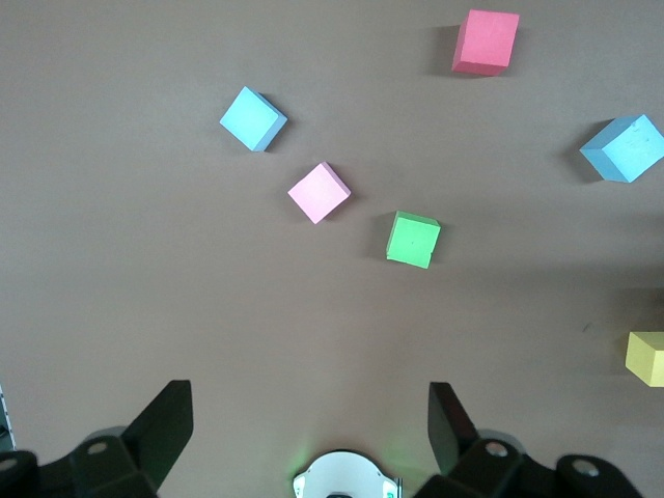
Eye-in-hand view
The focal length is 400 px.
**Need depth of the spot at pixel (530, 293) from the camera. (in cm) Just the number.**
62.3

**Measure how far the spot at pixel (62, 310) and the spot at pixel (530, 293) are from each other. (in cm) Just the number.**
79.1

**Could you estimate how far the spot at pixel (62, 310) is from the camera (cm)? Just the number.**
70.5

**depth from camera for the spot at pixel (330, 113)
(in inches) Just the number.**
23.0

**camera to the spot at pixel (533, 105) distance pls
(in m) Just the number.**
0.557

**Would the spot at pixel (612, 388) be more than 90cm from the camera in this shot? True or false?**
False

